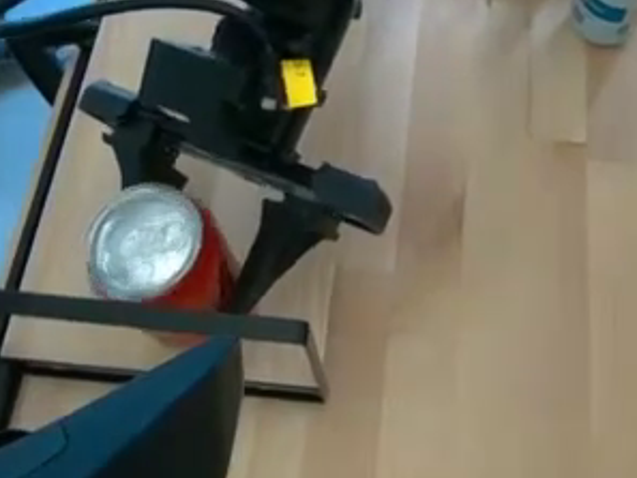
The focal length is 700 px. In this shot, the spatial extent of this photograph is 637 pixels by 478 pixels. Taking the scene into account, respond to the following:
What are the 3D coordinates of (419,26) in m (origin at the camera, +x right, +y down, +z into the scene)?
(0.086, -0.179, 0.580)

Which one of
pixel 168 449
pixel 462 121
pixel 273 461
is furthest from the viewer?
pixel 462 121

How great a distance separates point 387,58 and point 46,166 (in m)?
0.27

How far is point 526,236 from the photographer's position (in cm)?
50.1

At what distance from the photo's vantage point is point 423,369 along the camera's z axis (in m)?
0.47

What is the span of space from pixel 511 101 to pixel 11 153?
128.0 centimetres

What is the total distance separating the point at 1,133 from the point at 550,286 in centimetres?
139.5

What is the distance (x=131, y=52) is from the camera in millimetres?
530

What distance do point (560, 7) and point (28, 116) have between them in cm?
130.1

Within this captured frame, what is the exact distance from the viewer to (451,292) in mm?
488

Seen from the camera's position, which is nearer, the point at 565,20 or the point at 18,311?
the point at 18,311

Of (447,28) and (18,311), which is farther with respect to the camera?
(447,28)

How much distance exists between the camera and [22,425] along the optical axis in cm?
47.0

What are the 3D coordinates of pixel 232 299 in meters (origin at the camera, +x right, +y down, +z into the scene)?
(-0.045, 0.032, 0.379)

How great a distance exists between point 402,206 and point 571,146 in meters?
0.14

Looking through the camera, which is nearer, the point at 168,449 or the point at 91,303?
the point at 168,449

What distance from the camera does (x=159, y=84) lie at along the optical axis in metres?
0.34

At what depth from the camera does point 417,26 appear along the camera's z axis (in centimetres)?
58.0

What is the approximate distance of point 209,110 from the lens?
0.34 m

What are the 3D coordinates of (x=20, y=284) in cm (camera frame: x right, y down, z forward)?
(-19.4, 3.0, 47.6)

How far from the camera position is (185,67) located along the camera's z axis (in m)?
0.34

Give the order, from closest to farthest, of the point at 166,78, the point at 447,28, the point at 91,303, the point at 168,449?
the point at 168,449 < the point at 91,303 < the point at 166,78 < the point at 447,28

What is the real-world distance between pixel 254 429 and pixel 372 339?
9.8cm
